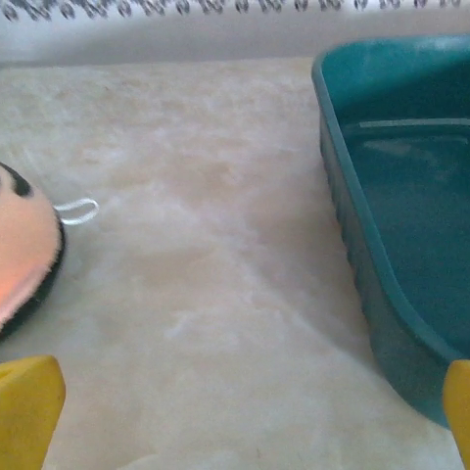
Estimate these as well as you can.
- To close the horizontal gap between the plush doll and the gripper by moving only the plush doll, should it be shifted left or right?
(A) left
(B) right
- B
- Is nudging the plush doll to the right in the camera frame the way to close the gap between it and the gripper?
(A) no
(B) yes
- B
